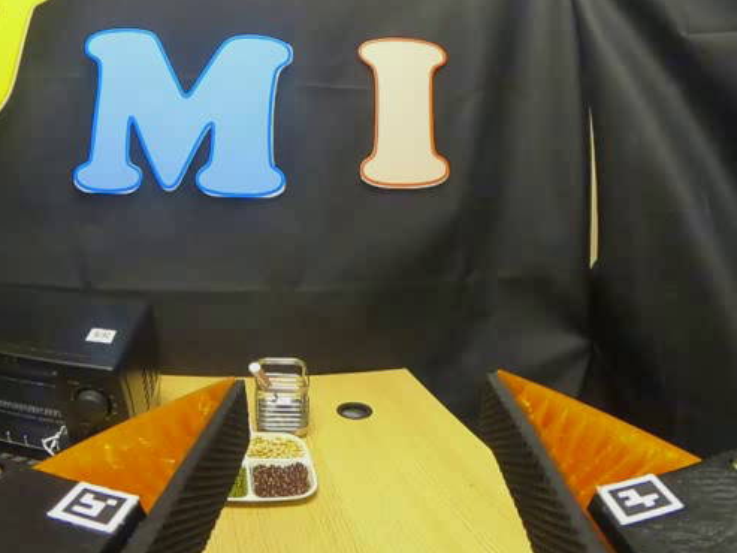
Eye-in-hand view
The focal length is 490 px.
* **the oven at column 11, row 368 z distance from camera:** 379 mm
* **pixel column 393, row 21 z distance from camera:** 662 mm
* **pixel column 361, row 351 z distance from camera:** 804 mm
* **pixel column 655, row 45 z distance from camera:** 620 mm
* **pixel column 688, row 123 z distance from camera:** 613 mm
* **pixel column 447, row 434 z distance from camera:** 631 mm
